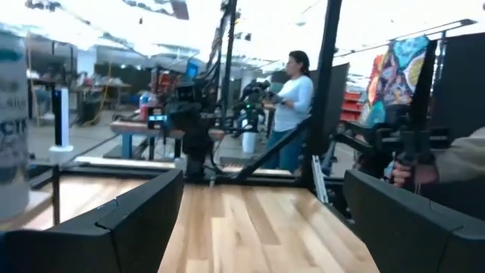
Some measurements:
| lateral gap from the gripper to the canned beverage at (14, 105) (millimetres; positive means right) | -201 |
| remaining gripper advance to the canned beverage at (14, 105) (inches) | 4 |
